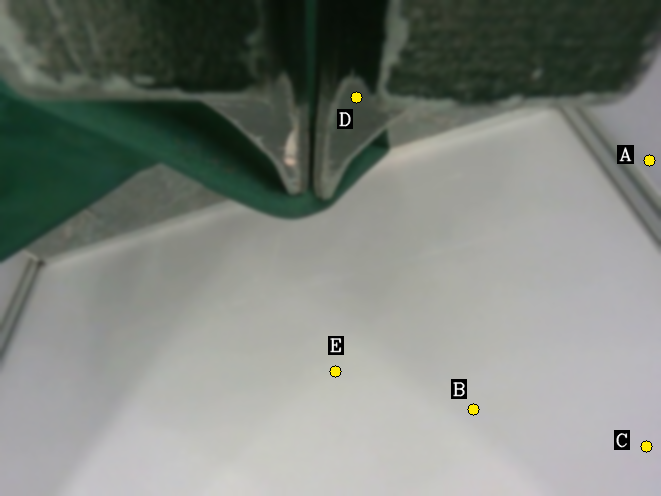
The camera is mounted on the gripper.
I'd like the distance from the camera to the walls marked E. 66.2 cm
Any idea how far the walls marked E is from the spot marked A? 52.2 cm
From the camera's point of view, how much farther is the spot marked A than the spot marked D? 55.3 cm
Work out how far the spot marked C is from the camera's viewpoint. 49.8 cm
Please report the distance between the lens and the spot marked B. 57.3 cm
